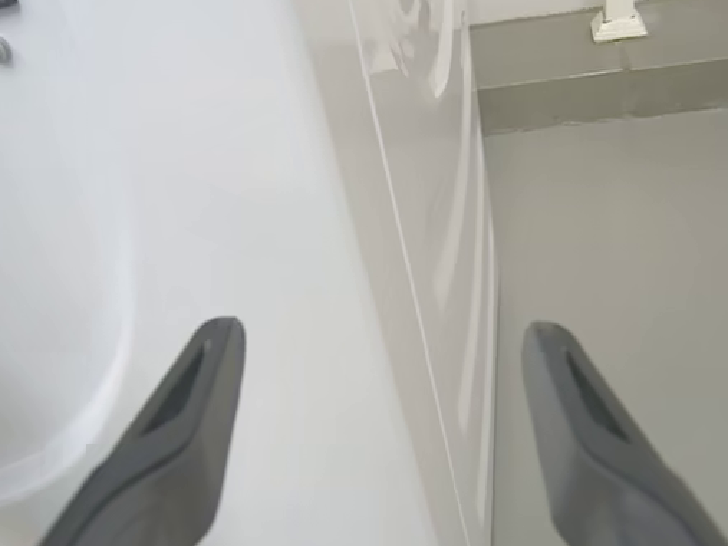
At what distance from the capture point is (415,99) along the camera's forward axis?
11.61 inches

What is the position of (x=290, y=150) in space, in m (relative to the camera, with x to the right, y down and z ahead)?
(-0.019, -0.033, 0.186)

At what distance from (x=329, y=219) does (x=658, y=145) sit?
29.98 inches

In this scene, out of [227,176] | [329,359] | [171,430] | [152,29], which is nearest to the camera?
[171,430]

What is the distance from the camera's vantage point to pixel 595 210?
782 mm

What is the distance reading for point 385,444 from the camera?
0.858ft

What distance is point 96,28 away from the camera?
171 mm

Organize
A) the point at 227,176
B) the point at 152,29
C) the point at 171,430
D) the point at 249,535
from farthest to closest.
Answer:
the point at 249,535 → the point at 227,176 → the point at 152,29 → the point at 171,430

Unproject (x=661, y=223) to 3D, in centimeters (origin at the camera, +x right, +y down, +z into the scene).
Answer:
(31.7, -5.3, 74.0)

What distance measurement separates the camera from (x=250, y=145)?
0.187 meters

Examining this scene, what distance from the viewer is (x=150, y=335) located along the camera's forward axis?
0.242m

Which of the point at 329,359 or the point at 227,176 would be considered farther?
the point at 329,359

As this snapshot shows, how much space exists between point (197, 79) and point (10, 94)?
75 mm

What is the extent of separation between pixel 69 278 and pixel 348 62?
0.446 feet

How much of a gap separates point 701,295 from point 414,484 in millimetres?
481

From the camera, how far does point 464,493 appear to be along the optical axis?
361 mm

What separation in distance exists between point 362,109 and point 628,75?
76.9 cm

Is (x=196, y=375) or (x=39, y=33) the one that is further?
(x=39, y=33)

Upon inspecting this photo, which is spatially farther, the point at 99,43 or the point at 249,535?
the point at 249,535

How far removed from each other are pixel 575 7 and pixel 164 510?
3.371ft

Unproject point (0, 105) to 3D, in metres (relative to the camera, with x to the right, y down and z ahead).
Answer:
(-0.113, -0.052, 0.216)

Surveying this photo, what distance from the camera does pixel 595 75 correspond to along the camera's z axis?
88.0 cm

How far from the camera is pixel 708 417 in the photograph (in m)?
0.552
